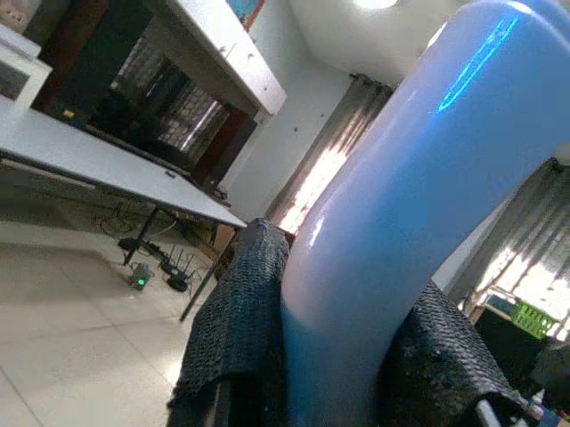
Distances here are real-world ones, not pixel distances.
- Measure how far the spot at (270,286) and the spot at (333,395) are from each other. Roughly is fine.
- About 22 mm.
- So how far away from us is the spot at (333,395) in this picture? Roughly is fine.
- About 62 mm.
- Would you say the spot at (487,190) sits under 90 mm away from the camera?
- Yes.
